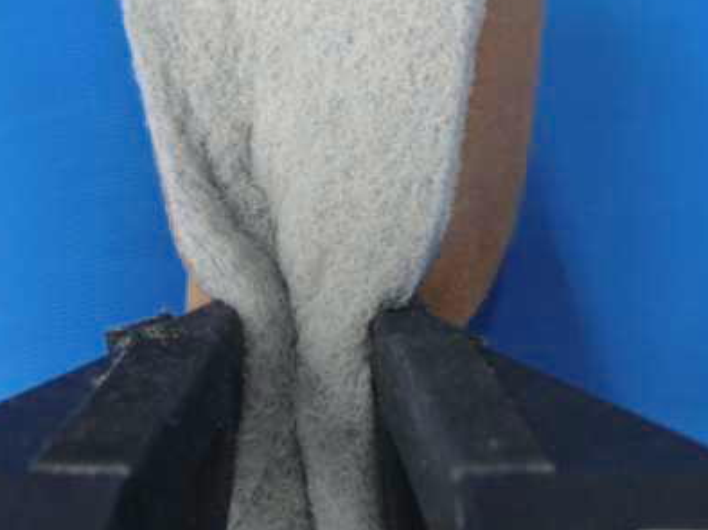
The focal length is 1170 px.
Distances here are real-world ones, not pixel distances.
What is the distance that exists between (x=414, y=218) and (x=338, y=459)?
0.033 meters

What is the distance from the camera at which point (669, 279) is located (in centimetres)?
17.4

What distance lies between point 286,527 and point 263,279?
34 millimetres

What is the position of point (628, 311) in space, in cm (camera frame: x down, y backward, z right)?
(0.7, -17.3, 4.0)

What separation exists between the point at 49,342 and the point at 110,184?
0.086ft

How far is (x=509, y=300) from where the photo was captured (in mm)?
175

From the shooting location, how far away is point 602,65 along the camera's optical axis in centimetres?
17.8

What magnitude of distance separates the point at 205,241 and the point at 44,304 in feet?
0.134

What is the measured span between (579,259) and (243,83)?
0.188 feet

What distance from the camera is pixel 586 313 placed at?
6.84 inches

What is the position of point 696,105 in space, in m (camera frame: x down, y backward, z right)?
(-0.024, -0.177, 0.051)

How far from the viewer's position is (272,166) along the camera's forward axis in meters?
0.154

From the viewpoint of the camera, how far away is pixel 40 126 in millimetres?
184

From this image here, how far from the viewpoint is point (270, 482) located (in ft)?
0.518

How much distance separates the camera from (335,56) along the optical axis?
0.150 m

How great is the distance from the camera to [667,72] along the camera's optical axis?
0.583ft

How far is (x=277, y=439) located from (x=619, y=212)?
62 millimetres

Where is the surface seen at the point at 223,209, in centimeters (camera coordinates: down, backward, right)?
(-0.7, -15.6, -1.7)
